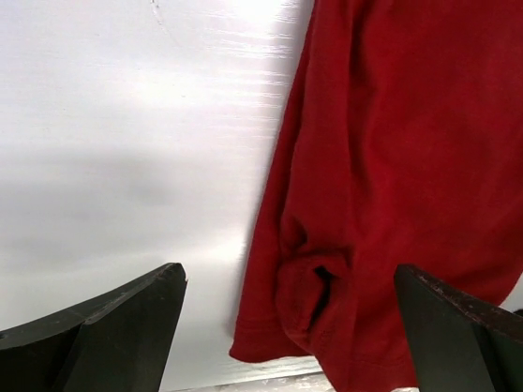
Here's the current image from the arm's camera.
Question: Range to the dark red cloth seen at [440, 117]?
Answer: 165 millimetres

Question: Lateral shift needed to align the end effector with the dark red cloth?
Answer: 69 millimetres to the right

